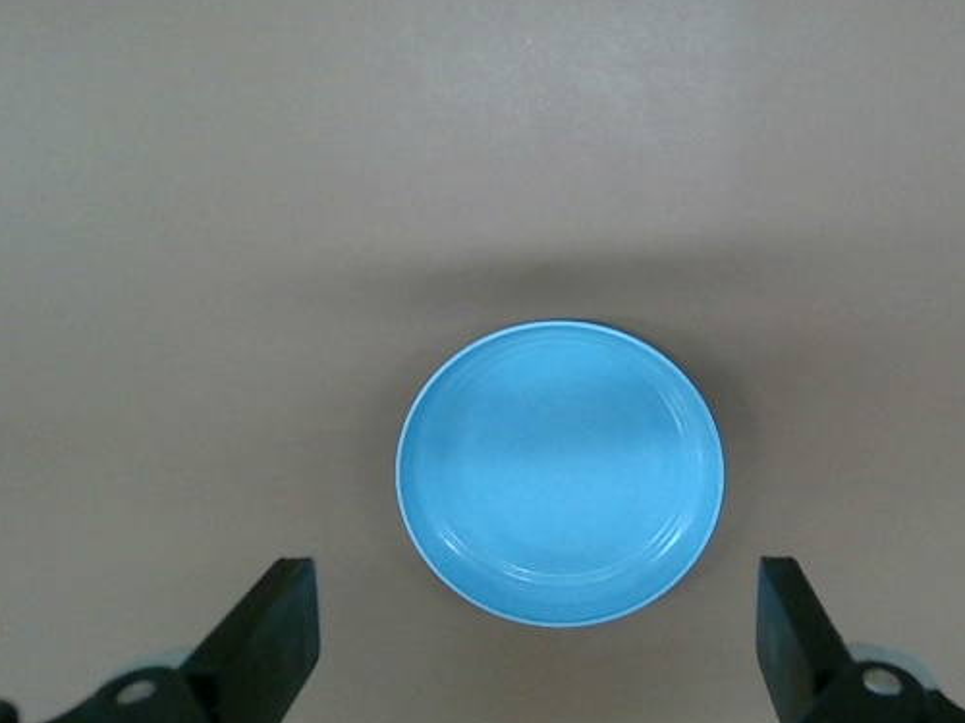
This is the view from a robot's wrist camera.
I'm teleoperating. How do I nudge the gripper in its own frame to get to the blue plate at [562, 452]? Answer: 0.2 in left, 2.5 in down and 11.7 in forward
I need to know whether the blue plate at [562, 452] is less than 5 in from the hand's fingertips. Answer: no
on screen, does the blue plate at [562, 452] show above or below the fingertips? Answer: above
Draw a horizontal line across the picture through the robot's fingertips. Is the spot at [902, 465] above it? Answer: yes
